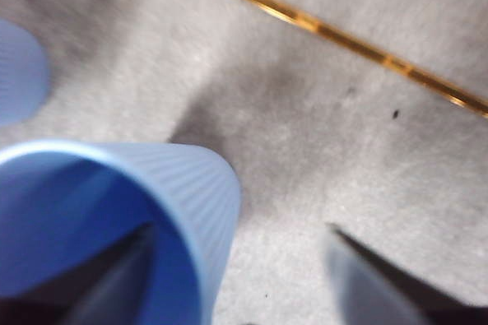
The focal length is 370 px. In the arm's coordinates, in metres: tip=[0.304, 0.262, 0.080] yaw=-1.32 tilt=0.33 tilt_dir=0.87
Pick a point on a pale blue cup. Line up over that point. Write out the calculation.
Pale blue cup: pixel (12, 81)
Spot straight below the gripper: (244, 231)
Offset right in the image ~ -0.121 m
Offset up in the image ~ 0.057 m
Image right, in the arm's axes = (cos(yaw), sin(yaw)) = (cos(-1.32), sin(-1.32)) = (0.248, -0.969)
Image up, in the arm's axes = (-sin(yaw), cos(yaw)) = (0.969, 0.248)
Move = offset right * image right + offset up * image up = -0.121 * (0.248, -0.969) + 0.057 * (0.969, 0.248) = (0.025, 0.131) m
Goal = tip + move = (0.304, 0.262) + (0.025, 0.131) = (0.329, 0.393) m
Distance to move = sqrt(0.025**2 + 0.131**2) = 0.133 m
Lined up already (within 0.02 m)? 0.133 >= 0.02, so no
